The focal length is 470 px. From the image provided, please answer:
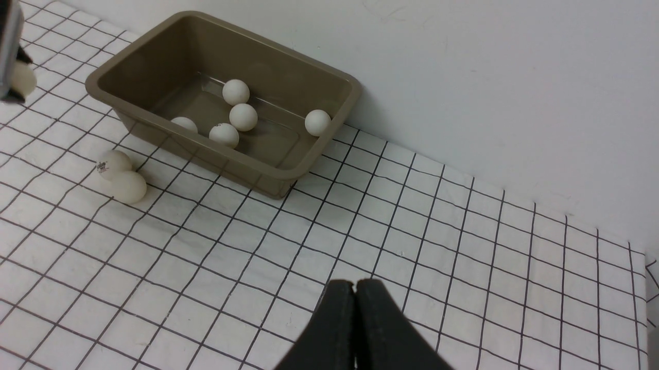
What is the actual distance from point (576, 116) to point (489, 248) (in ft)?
0.657

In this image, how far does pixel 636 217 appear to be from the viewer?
2.133ft

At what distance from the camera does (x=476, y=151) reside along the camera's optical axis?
681 millimetres

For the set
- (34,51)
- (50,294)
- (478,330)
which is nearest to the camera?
(50,294)

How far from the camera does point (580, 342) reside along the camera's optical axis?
0.568 metres

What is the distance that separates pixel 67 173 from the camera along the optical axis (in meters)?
0.596

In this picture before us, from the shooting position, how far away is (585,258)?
0.650m

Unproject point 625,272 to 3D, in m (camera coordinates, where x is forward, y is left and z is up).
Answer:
(0.647, -0.394, -0.109)

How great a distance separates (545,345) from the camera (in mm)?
559

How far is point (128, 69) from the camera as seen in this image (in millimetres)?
629

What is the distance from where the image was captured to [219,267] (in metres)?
0.550

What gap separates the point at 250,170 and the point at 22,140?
31.2 cm

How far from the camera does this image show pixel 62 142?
0.626 meters

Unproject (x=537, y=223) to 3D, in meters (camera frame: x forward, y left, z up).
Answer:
(0.677, -0.286, -0.044)

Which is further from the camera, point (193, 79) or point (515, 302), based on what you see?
point (193, 79)

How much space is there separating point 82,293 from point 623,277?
0.679m

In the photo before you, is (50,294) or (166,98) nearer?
(50,294)

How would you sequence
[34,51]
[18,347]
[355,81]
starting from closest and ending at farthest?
[18,347] → [355,81] → [34,51]

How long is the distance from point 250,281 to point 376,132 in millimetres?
317

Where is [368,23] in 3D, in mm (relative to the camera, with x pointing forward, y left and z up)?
(608, -38, 220)

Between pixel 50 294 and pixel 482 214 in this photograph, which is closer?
pixel 50 294

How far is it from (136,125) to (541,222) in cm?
57.8

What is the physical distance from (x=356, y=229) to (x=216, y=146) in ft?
0.681
